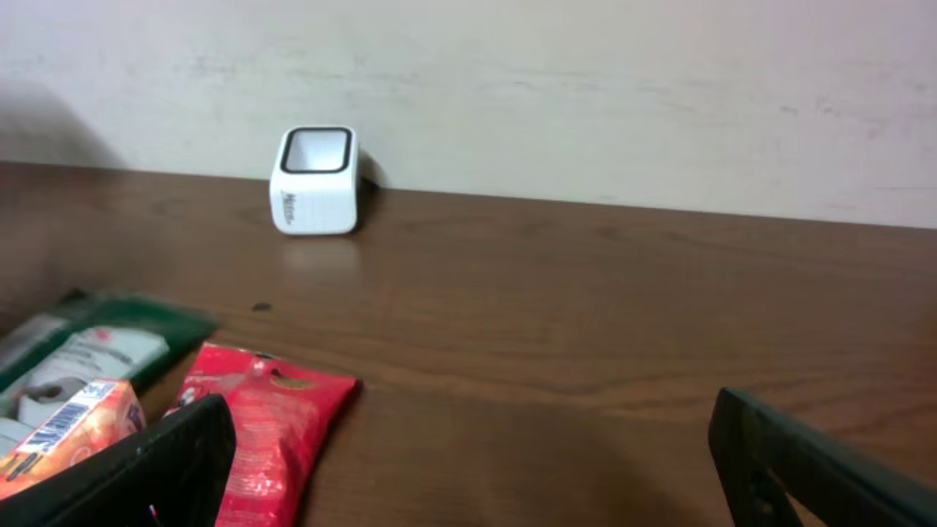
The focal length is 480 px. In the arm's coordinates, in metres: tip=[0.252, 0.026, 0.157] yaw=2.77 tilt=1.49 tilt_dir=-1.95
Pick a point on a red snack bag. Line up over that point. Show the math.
Red snack bag: at (284, 397)
Where the gripper would land: below the image
Offset right in the image ≈ -0.103 m
Offset up in the image ≈ 0.135 m
Image right, in the arm's axes = (cos(yaw), sin(yaw)) = (cos(2.77), sin(2.77)) = (-0.932, 0.363)
Image up, in the arm's axes = (-sin(yaw), cos(yaw)) = (-0.363, -0.932)
Move = offset right × image right + offset up × image up = -0.103 × (-0.932, 0.363) + 0.135 × (-0.363, -0.932) = (0.047, -0.163) m
Target = tip + move = (0.252, 0.026) + (0.047, -0.163) = (0.299, -0.137) m
Distance to move = √(0.047² + (-0.163)²) = 0.170 m
Already lined up (within 0.02 m)? 0.170 ≥ 0.02, so no
